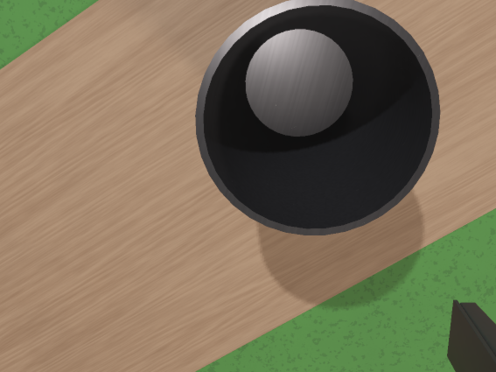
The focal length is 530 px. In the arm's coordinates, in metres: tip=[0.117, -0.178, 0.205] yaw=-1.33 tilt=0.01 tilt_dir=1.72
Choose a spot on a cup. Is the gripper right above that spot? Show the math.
Cup: at (317, 115)
Spot straight below the gripper: (234, 147)
Offset right in the image ≈ 0.044 m
Offset up in the image ≈ 0.002 m
Image right, in the arm's axes = (cos(yaw), sin(yaw)) = (cos(-1.33), sin(-1.33)) = (0.238, -0.971)
Image up, in the arm's axes = (-sin(yaw), cos(yaw)) = (0.971, 0.238)
Move = offset right × image right + offset up × image up = 0.044 × (0.238, -0.971) + 0.002 × (0.971, 0.238) = (0.012, -0.042) m
Goal = tip + move = (0.117, -0.178) + (0.012, -0.042) = (0.129, -0.220) m
Length of the move = √(0.012² + (-0.042)²) = 0.044 m
Lined up (within 0.02 m)? 0.044 ≥ 0.02, so no
